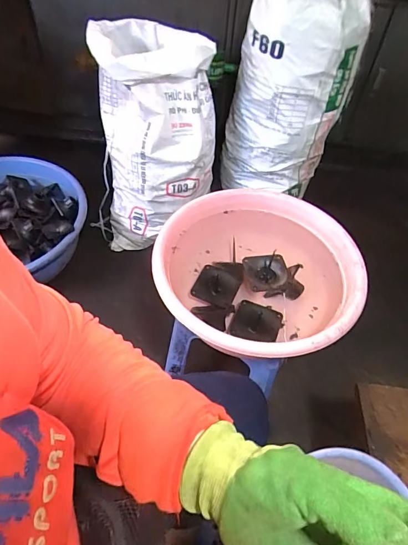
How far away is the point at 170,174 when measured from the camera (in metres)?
1.311

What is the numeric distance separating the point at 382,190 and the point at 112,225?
1425mm

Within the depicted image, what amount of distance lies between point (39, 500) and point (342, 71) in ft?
4.643

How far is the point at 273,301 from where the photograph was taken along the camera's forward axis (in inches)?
33.09

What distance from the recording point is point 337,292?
2.713 feet

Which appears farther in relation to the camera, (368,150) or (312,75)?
(368,150)

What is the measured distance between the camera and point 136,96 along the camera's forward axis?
3.907ft

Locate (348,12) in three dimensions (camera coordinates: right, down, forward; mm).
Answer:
(423, -758, 1095)

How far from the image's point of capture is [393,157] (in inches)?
74.95

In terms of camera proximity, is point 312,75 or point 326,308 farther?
point 312,75

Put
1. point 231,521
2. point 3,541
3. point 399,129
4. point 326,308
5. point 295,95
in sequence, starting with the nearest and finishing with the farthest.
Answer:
1. point 3,541
2. point 231,521
3. point 326,308
4. point 295,95
5. point 399,129

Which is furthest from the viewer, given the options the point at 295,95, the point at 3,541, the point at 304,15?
the point at 295,95

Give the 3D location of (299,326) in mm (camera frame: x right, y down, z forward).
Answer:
(204, 116, 807)

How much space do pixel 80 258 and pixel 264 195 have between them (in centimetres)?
89.1

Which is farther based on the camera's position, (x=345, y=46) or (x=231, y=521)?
(x=345, y=46)

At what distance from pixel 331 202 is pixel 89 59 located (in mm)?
1444

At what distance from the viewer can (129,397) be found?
293mm

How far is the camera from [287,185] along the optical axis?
1.534m

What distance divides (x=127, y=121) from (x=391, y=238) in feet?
5.022

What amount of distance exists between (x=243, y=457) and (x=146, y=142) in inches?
45.69

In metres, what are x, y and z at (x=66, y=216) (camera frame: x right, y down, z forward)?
(-0.502, -0.204, 1.374)

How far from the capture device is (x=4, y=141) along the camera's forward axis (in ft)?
6.924

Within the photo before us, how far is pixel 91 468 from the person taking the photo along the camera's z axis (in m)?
0.360
